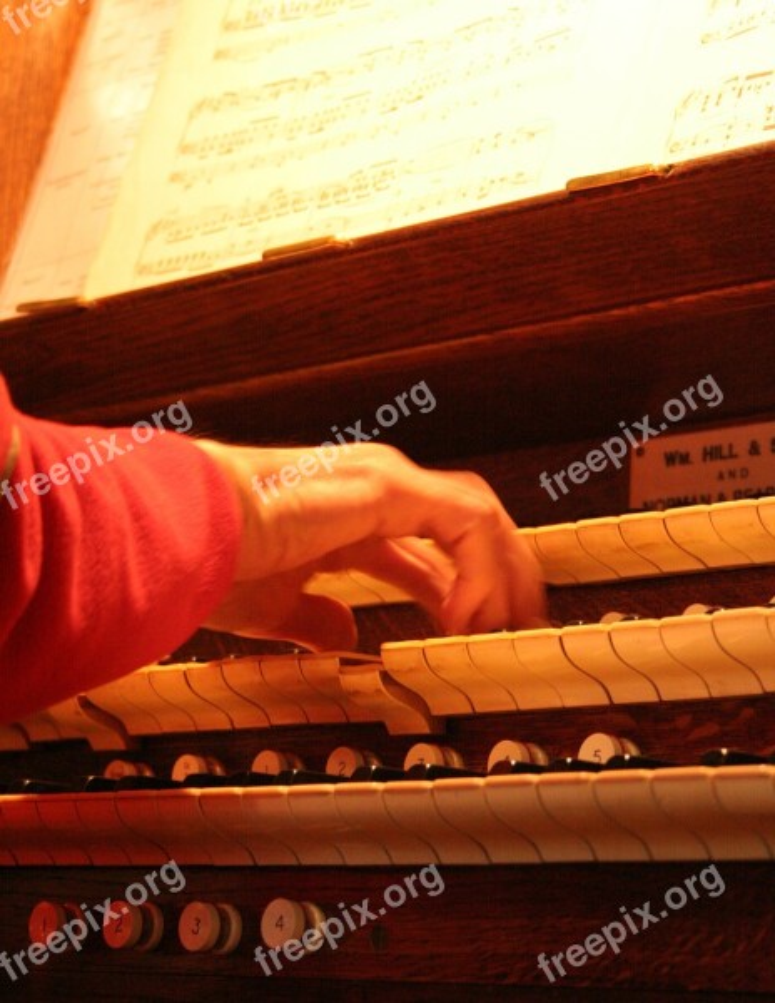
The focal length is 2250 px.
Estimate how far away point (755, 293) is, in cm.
82.0
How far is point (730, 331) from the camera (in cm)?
85.0
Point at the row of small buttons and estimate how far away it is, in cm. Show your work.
Pixel: (189, 925)
Endpoints: (29, 925), (323, 921)
Apparent size = sqrt((323 - 29)^2 + (925 - 921)^2) = 294 px
True size ≈ 10.5 cm
Distance from the camera = focal length * true size / apparent size = 2250 * 10.5 / 294 = 80.4 cm
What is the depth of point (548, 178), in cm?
91.1
